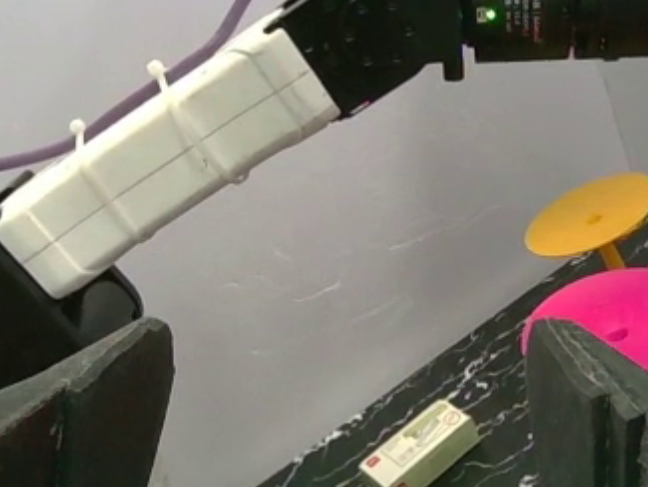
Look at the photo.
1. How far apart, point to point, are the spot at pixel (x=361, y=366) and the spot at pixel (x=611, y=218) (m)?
0.585 m.
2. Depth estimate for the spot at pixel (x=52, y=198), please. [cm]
39.0 cm.
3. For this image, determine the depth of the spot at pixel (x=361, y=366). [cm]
94.7 cm.
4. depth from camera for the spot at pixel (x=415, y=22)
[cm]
35.1 cm.
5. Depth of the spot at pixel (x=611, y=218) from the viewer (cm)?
39.4 cm.
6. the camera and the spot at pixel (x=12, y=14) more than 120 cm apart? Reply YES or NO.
NO.
